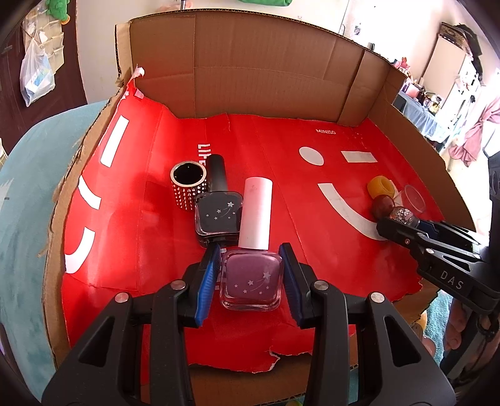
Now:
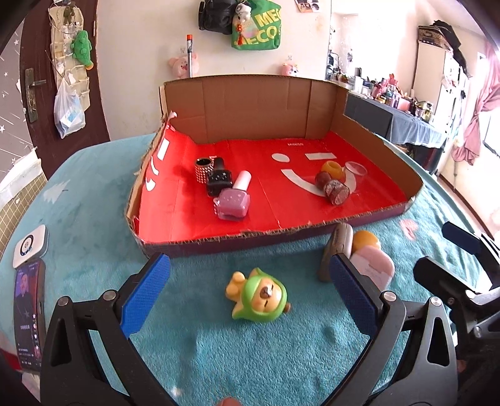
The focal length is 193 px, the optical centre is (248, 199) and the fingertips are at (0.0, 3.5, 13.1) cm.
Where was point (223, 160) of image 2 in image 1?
[222, 159]
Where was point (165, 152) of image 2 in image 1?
[118, 147]
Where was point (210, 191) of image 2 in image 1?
[203, 242]
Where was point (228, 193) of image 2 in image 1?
[241, 262]
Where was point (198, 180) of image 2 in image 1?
[180, 206]
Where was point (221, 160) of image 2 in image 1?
[220, 160]
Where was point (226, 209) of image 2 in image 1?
[239, 300]
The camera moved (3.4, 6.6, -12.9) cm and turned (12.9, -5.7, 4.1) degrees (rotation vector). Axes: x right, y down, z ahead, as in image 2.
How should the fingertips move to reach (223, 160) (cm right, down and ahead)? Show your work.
Same point in image 1: (222, 159)
Lens distortion: small
Corrected for the turn = (222, 159) rotated by (-12.9, 5.7, -4.1) degrees = (241, 204)
Parallax in y = 204 - 160 = 44 px
Pixels from centre = 204 - 199 = 5 px
Depth = (focal length * move down - pixels from centre * move ahead) / parallax = (193 * 6.6 - 5 * (-12.9)) / 44 = (1273.8 - (-64.5)) / 44 = 1338.3 / 44 = 30.4 cm
Right of the camera = (x - centre x) * depth / focal length = (223 - 248) * 30.4 / 193 = -3.9 cm
Down from the camera = (y - centre y) * depth / focal length = (160 - 199) * 30.4 / 193 = -6.1 cm
Offset = (right, down, depth) - fingertips = (-3.9, -6.1, 30.4) - (0.0, 3.5, 13.1) = (-3.9, -9.6, 17.3) cm
If I closed now, would that point be between the fingertips? no
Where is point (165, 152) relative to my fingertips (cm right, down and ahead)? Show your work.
Same point in image 1: (118, 147)
Lens distortion: large, but it mostly cancels out here
Corrected for the turn = (118, 147) rotated by (-12.9, 5.7, -4.1) degrees = (146, 201)
Parallax in y = 201 - 152 = 49 px
Pixels from centre = 201 - 199 = 2 px
Depth = (focal length * move down - pixels from centre * move ahead) / parallax = (193 * 6.6 - 2 * (-12.9)) / 49 = (1273.8 - (-25.8)) / 49 = 1299.6 / 49 = 26.5 cm
Right of the camera: about -12.4 cm
Down from the camera: about -7.0 cm
Offset = (right, down, depth) - fingertips = (-12.4, -7.0, 26.5) - (0.0, 3.5, 13.1) = (-12.4, -10.5, 13.4) cm
If I closed now, would that point be between the fingertips? no
